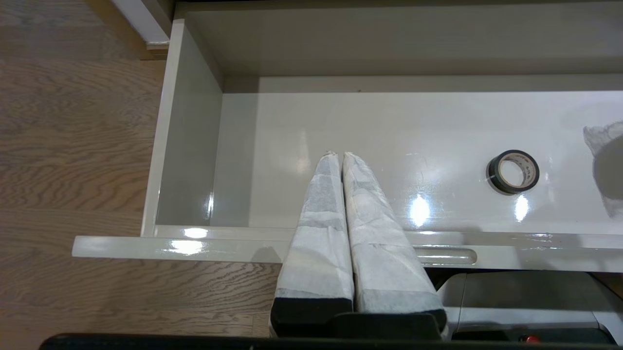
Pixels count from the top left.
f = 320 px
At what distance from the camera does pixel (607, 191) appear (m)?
Roughly 0.446 meters.
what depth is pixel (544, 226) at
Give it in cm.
Looks like 44.3 centimeters.
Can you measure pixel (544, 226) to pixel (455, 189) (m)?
roughly 0.128 meters
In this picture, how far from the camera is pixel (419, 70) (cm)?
Maybe 49.7 centimeters.
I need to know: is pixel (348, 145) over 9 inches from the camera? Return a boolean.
True
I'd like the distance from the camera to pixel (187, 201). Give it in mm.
Roughly 380 millimeters.
